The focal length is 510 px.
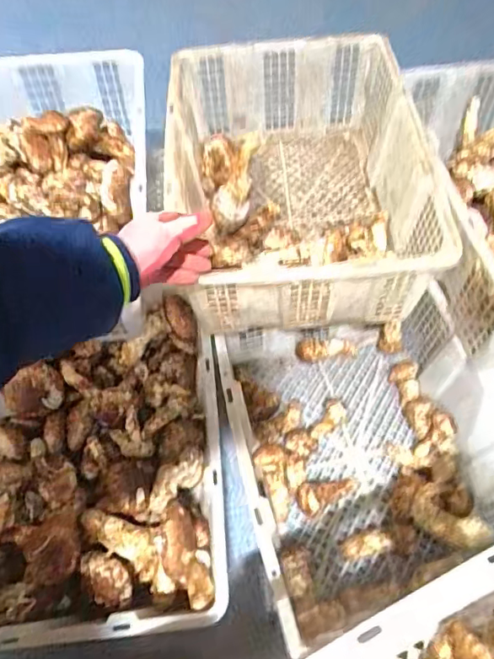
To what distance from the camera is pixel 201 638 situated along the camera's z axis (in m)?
0.686

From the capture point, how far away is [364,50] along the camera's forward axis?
83.9 cm

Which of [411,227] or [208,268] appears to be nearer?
[208,268]

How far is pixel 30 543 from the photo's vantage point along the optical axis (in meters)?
0.605

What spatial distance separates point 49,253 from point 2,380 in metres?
0.105

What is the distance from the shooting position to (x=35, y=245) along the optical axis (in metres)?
0.398

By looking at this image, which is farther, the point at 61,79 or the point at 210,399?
the point at 61,79

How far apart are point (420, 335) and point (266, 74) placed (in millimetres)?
511

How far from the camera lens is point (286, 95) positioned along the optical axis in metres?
0.910

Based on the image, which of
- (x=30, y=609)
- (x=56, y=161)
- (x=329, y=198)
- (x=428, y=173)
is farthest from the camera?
(x=329, y=198)

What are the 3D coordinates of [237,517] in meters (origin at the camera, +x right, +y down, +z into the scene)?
(-0.015, 0.282, 0.769)

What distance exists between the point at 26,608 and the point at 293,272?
0.493m

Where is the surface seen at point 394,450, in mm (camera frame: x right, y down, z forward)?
(229, 187, 791)

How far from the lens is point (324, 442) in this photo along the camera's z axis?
0.793 metres

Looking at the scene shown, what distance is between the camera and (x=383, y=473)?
78.4cm

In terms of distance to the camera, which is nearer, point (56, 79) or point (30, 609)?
point (30, 609)

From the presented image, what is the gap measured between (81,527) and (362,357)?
0.509 metres

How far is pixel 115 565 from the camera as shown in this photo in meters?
0.612

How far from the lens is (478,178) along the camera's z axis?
0.742m

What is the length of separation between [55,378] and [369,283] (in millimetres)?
445

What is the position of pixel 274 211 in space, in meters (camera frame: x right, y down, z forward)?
(0.045, -0.194, 0.838)

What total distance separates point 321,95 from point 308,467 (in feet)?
2.103

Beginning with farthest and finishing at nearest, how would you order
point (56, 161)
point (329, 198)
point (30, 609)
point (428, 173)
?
1. point (329, 198)
2. point (56, 161)
3. point (428, 173)
4. point (30, 609)
